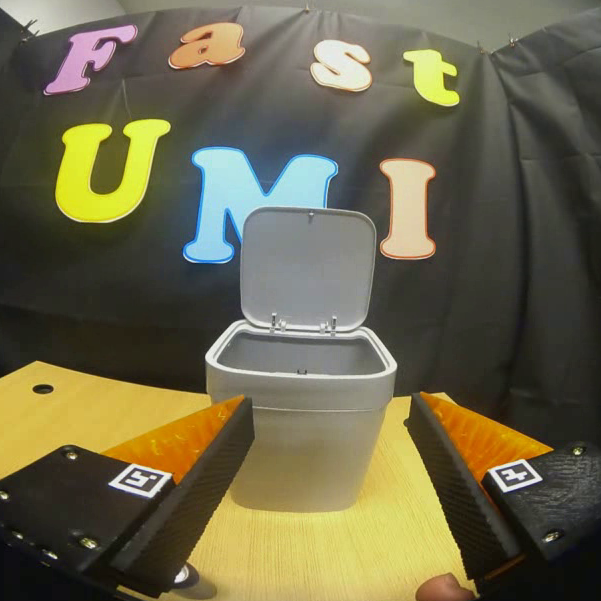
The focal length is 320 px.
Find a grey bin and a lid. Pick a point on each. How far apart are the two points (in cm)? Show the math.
Grey bin: pixel (297, 357), depth ≈ 47.3 cm
Lid: pixel (306, 272), depth ≈ 46.4 cm
Offset in the image plane ≈ 15.2 cm
Depth offset = 47.3 − 46.4 = 0.9 cm
Straight-line distance = √(offset in the image plane² + depth offset²) = √(15.2² + 0.9²) = 15.2 cm
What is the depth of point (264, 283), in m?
0.46
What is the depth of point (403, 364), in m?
0.80
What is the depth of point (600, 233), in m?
0.63
